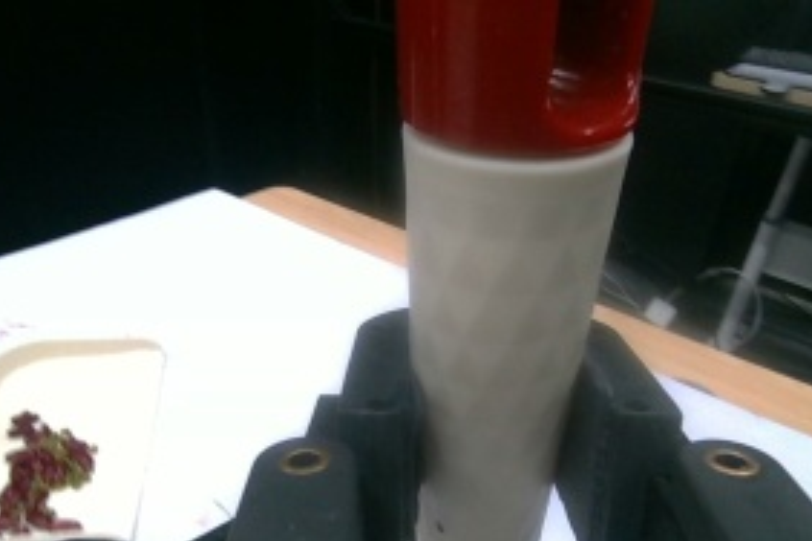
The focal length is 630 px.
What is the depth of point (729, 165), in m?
1.57
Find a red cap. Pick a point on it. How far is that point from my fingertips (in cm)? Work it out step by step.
Where the fingertips would meet: at (480, 381), depth ~ 11.2 cm
Red cap: at (519, 67), depth ~ 5.5 cm
Forward = object depth - fingertip depth = 5.5 - 11.2 = -5.7 cm
Right of the fingertips ~ -0.1 cm
Down from the fingertips ~ -3.1 cm
Distance = sqrt(forward**2 + right**2 + down**2) = sqrt((-5.7)**2 + (-0.1)**2 + (-3.1)**2) = 6.5 cm
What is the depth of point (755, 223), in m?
1.58
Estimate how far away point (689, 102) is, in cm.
106.4
